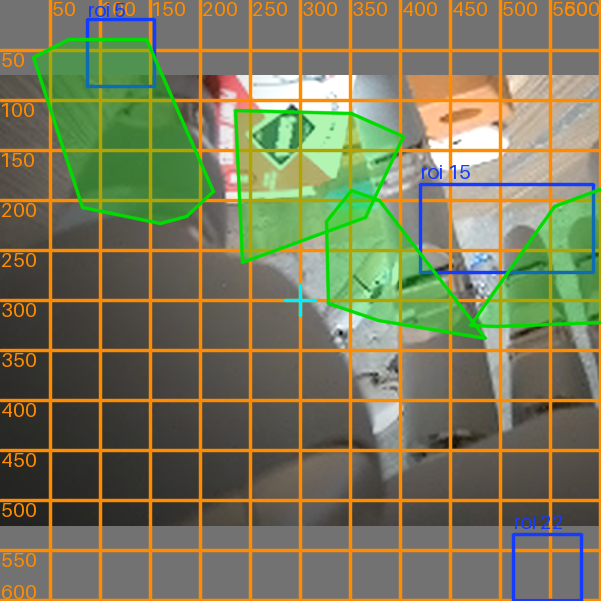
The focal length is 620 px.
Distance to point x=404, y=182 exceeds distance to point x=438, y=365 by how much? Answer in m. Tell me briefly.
by 0.020 meters
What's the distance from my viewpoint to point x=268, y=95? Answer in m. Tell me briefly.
0.131 meters.
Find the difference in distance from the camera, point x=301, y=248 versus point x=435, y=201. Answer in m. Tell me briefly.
Just about 0.760 meters.
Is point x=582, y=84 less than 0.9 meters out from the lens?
Yes.
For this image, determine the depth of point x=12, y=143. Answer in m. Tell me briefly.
Somewhere near 0.352 meters.
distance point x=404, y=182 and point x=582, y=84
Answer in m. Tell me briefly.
It's about 0.312 meters.
